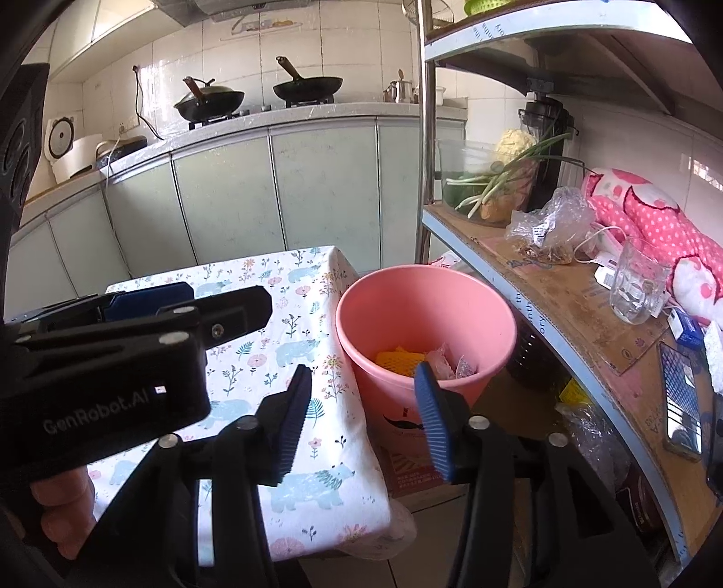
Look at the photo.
Pixel 248,104 is how far from the camera? Answer in centimetres.
Answer:
112.9
between pixel 258,245 and pixel 431,515 which is further from camera
Answer:
pixel 258,245
In terms of depth, which comes first from the camera: pixel 437,104 or pixel 328,62?
Answer:
pixel 437,104
